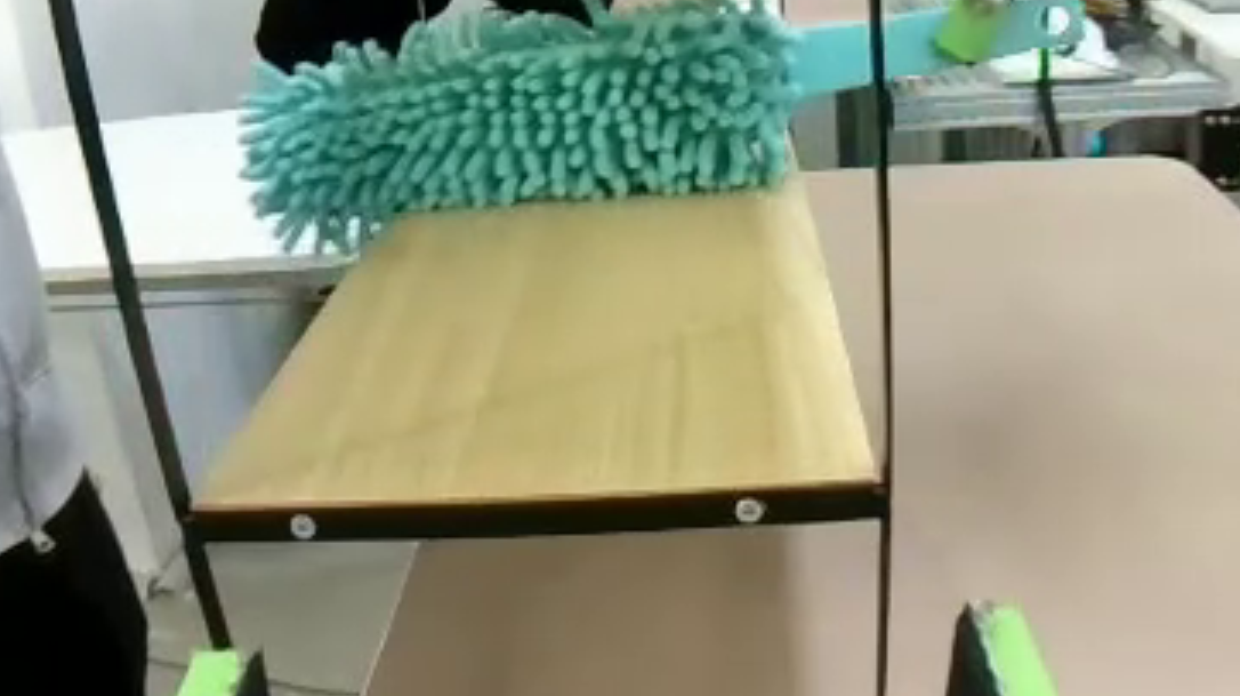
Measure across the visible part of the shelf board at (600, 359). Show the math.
Actual span ≈ 19.8 cm
Edges: (279, 375), (843, 347)
Span in pixels = √((843 - 279)² + (375 - 347)²) = 565 px
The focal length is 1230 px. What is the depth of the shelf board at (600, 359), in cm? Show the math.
Distance from the camera = focal length × actual span / span in pixels = 1230 × 19.8 / 565 = 43.1 cm
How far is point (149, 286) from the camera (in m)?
1.111
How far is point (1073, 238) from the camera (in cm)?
86.9
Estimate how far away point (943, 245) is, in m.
0.888
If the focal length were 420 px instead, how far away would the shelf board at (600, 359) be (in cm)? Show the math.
Distance from the camera = focal length × actual span / span in pixels = 420 × 19.8 / 565 = 14.7 cm
